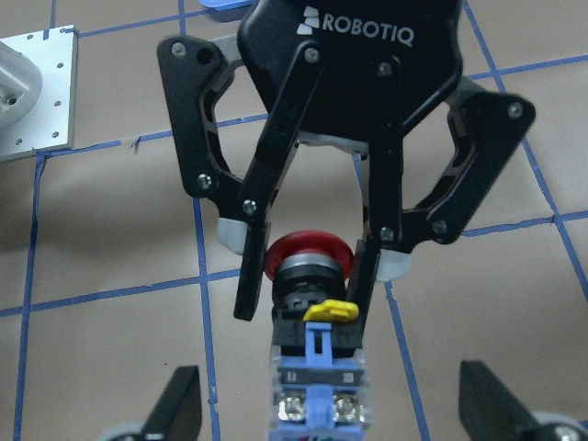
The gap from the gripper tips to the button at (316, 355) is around 2.1 cm.
